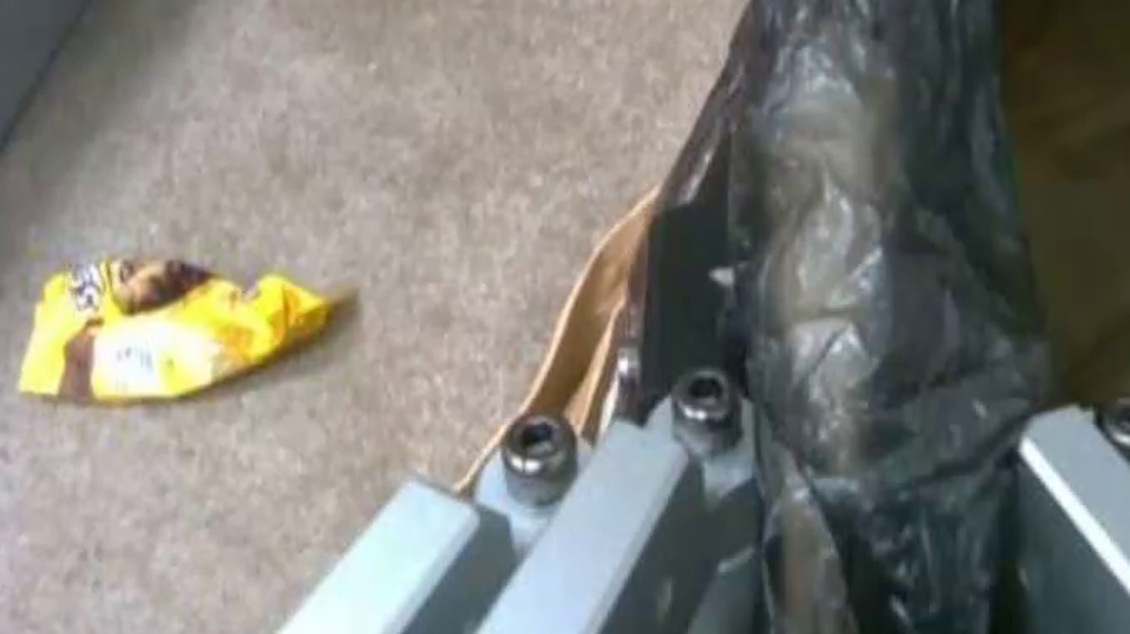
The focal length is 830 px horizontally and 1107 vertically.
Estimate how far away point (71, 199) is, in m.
0.58
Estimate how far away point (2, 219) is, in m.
0.57
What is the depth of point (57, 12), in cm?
65.5
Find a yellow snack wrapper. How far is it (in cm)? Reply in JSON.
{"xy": [124, 328], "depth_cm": 47.5}
